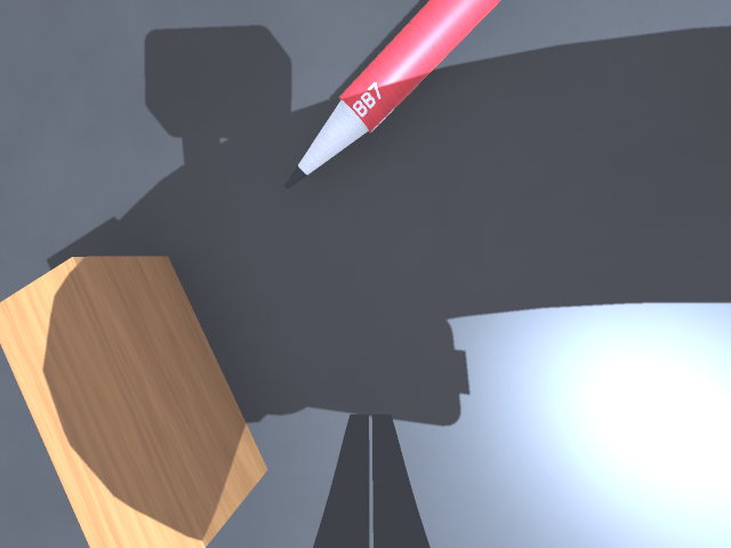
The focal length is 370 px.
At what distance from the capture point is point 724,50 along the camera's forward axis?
0.119m

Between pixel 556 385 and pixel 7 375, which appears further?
pixel 7 375

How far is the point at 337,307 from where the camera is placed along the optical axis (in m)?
0.149

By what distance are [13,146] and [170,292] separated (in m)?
0.115

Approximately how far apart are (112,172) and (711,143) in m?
0.234

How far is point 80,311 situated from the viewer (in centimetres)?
12.1

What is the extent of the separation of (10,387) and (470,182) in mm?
242

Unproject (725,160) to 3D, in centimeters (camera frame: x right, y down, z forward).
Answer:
(11.8, -3.7, 12.0)

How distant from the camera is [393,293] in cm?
14.4

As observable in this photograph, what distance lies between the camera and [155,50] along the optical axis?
0.159 meters

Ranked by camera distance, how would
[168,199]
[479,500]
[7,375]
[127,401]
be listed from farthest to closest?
[7,375], [168,199], [479,500], [127,401]

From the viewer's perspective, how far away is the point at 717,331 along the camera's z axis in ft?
0.403

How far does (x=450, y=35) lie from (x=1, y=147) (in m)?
0.214

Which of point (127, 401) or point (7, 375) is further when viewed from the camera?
point (7, 375)

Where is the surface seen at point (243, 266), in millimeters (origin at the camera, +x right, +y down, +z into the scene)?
(-52, -3, 156)

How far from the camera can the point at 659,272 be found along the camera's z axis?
125 millimetres

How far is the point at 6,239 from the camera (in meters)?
0.181
